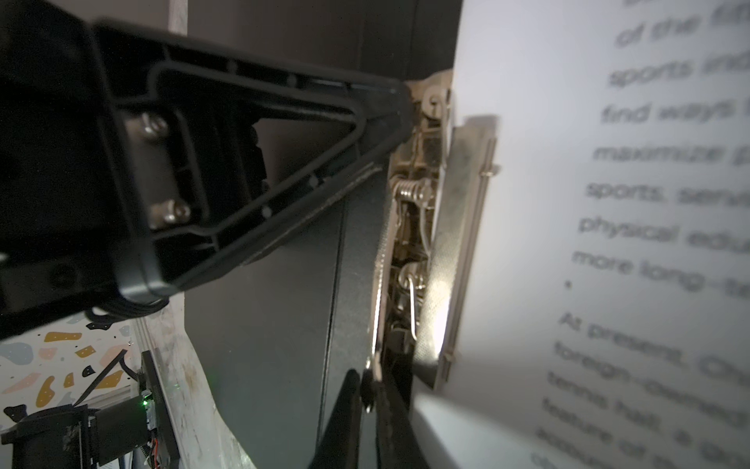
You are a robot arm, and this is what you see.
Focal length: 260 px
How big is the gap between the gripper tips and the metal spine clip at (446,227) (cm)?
6.1 centimeters
